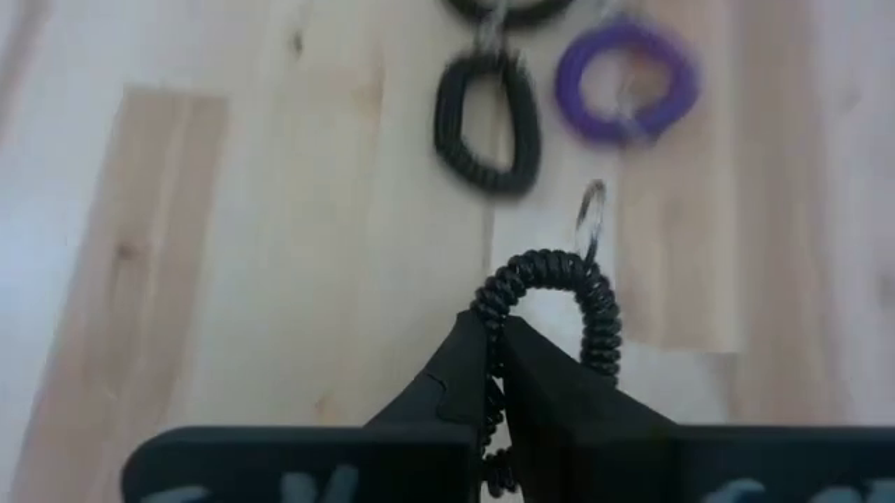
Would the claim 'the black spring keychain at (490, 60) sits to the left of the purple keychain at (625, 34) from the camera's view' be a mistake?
no
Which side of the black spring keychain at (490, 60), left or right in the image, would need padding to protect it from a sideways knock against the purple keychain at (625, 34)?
right
